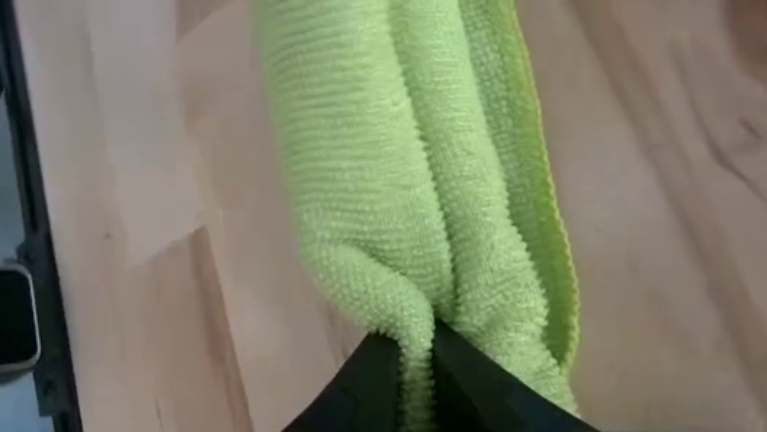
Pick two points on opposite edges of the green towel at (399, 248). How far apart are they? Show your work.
True size ≈ 5.5 cm
Edge pixels: (311, 268), (558, 215)
Size in pixels = sqrt((558 - 311)^2 + (268 - 215)^2) = 253 px
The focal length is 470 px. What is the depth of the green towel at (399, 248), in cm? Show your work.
Distance from the camera = focal length * true size / size in pixels = 470 * 5.5 / 253 = 10.2 cm
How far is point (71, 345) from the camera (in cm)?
17.9
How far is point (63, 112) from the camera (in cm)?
18.4
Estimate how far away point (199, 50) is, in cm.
15.0
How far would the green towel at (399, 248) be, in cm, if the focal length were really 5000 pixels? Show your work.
Distance from the camera = focal length * true size / size in pixels = 5000 * 5.5 / 253 = 108.7 cm
